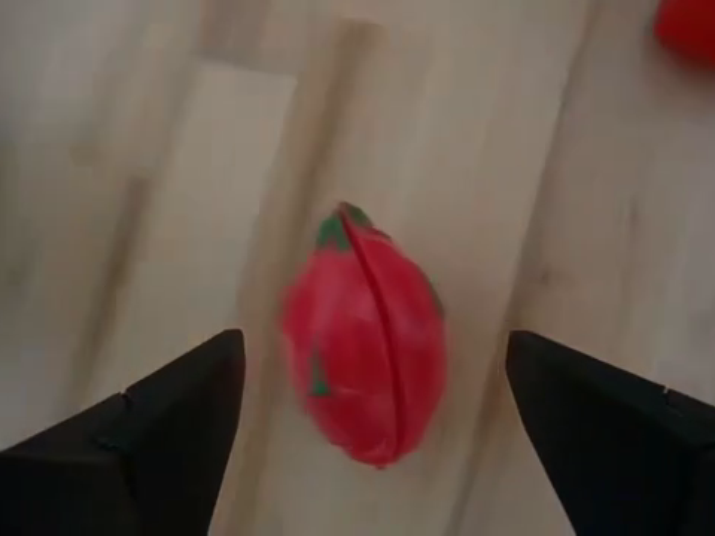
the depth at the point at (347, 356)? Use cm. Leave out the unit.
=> 12.9
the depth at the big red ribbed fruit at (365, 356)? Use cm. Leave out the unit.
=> 12.8
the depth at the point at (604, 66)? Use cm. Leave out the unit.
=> 17.3
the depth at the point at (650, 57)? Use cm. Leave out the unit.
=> 17.2
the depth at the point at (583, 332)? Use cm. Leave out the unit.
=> 16.5
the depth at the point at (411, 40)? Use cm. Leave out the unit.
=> 18.0
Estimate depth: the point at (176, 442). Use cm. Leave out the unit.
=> 7.0
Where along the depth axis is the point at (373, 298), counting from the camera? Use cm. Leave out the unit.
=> 12.9
